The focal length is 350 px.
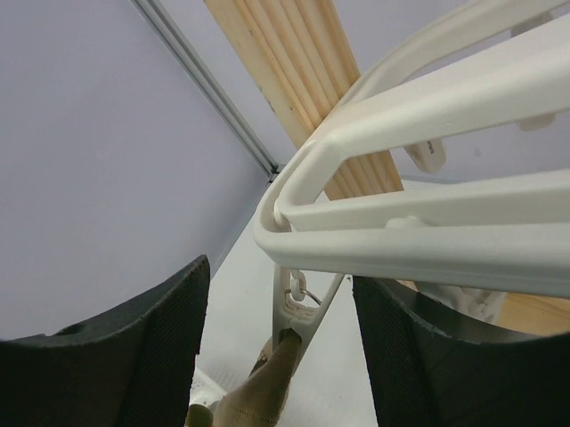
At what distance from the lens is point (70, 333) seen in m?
0.072

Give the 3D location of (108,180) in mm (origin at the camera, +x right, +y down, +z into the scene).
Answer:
(-322, -63, 634)

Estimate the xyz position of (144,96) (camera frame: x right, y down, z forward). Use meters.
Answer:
(-0.264, -0.224, 0.657)

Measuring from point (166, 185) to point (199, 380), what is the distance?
0.382 metres

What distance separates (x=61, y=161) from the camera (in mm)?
573

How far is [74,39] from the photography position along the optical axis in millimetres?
558

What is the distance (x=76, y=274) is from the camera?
61.9cm

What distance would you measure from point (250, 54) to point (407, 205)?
0.293 feet

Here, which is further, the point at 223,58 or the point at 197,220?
the point at 197,220

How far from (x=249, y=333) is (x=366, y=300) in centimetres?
54.4

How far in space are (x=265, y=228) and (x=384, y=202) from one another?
1.81 inches

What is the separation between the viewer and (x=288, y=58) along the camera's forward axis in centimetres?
13.9

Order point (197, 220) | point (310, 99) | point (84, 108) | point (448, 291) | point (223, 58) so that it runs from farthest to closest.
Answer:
point (197, 220) → point (223, 58) → point (84, 108) → point (310, 99) → point (448, 291)

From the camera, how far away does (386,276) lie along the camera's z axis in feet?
0.290

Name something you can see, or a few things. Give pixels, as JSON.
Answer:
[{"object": "dangling white clip", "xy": [303, 320]}, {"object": "hanger", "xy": [427, 245]}]

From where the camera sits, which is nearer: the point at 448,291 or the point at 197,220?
the point at 448,291

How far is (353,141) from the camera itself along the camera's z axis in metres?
0.133

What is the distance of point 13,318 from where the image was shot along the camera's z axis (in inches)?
22.01
